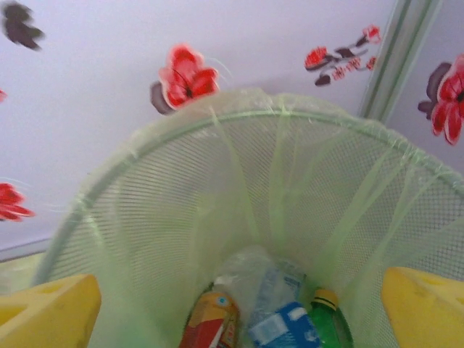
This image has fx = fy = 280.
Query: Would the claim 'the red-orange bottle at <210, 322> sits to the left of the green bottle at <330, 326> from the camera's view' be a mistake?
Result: no
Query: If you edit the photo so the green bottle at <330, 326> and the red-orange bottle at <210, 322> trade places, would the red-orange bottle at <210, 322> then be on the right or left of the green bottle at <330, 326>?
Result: right
